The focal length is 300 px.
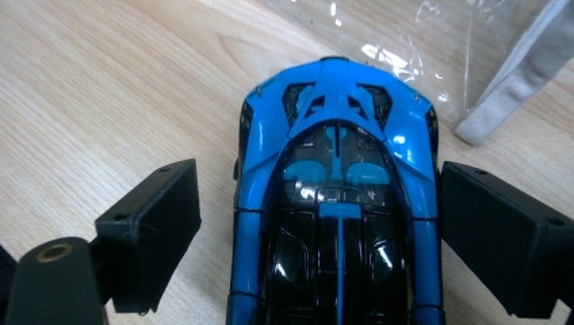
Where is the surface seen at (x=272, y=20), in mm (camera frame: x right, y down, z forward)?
(-7, -68, 141)

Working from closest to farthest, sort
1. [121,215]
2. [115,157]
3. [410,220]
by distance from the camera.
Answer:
[121,215] → [410,220] → [115,157]

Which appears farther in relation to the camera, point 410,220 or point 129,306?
point 410,220

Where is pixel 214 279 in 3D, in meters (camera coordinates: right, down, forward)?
(-0.027, 0.044, 0.110)

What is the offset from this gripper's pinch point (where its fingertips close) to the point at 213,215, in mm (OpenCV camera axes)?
(-38, 15, 5)

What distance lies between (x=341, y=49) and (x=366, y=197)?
0.076m

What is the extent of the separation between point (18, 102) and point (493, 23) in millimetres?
223

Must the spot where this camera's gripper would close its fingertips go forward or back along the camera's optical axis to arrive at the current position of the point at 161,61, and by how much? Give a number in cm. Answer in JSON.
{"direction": "forward", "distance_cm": 2.6}

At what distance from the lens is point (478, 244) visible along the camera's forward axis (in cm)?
7.5

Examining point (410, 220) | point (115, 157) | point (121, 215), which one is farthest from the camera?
point (115, 157)

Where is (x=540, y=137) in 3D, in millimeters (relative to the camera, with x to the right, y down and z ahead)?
(102, -10, 117)

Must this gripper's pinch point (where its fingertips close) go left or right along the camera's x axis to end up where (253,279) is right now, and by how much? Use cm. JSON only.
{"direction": "left", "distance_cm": 1.9}

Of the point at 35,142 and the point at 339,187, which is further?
the point at 35,142

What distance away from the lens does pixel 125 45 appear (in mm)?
143

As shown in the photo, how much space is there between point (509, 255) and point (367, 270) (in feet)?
0.103

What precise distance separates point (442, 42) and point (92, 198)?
0.546 ft

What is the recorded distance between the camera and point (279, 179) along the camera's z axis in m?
0.095

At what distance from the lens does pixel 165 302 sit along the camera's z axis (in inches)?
4.28

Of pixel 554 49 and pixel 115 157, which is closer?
pixel 554 49

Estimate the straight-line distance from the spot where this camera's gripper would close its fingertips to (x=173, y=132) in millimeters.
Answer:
63

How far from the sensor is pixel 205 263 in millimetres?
112

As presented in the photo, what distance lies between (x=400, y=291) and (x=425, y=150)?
4.6 cm

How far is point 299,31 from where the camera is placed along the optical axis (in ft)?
0.453

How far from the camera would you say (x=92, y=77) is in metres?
0.139

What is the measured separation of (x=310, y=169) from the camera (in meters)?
0.095

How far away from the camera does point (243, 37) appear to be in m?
0.139

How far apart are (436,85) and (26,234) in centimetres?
18.2
